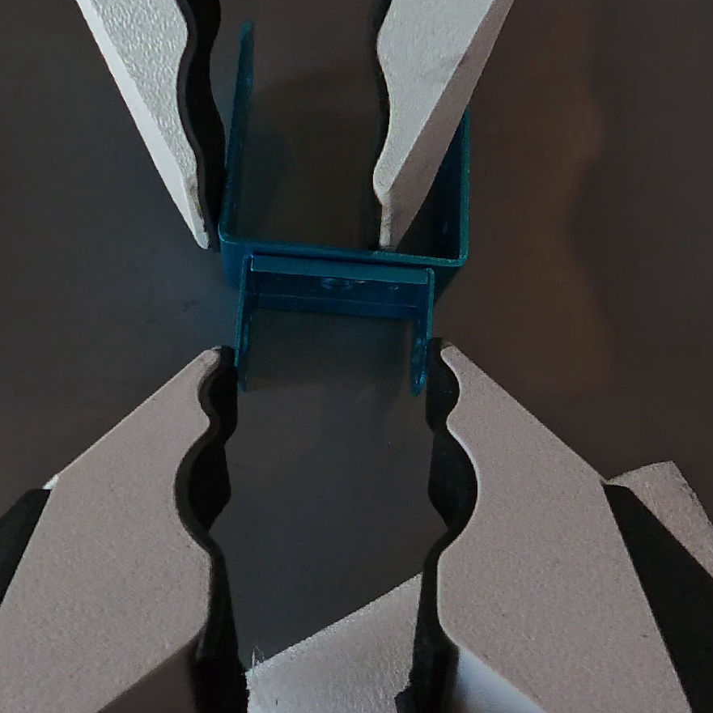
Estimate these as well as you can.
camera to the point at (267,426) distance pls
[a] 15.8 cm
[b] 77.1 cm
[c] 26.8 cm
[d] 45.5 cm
[a]
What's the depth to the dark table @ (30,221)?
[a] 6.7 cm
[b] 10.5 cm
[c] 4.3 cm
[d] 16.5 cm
[d]
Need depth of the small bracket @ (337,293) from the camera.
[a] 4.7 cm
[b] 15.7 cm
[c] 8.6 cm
[b]
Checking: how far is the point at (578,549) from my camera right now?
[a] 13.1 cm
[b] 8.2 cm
[b]
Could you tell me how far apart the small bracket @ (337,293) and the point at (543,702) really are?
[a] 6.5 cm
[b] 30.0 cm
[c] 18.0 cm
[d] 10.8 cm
[d]
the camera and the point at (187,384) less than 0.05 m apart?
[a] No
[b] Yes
[a]
